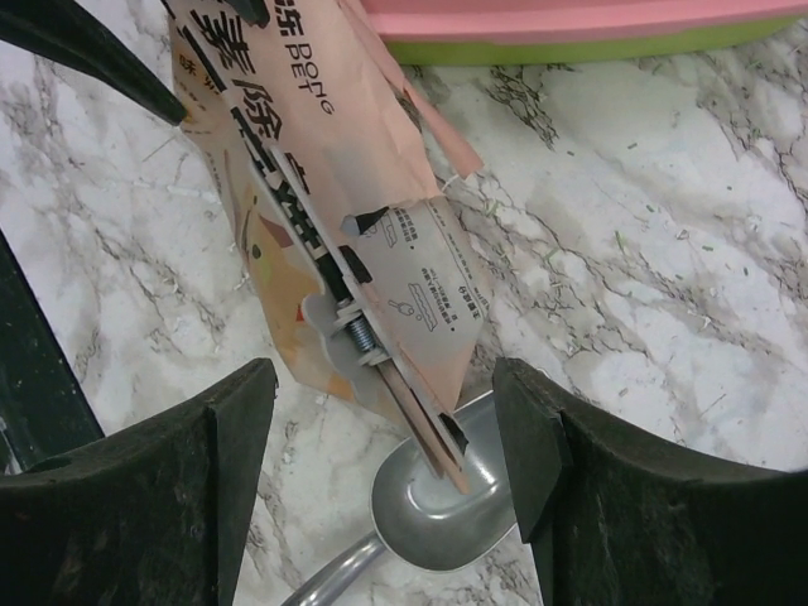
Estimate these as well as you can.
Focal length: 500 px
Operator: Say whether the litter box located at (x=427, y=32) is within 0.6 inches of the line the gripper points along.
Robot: no
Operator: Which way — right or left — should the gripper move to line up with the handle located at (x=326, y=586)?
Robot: left
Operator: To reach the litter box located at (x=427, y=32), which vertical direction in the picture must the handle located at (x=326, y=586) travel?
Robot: up
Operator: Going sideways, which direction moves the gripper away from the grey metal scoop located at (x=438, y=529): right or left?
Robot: left
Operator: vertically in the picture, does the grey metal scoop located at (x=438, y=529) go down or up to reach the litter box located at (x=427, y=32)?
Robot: up
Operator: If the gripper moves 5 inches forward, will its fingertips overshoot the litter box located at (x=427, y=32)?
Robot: no
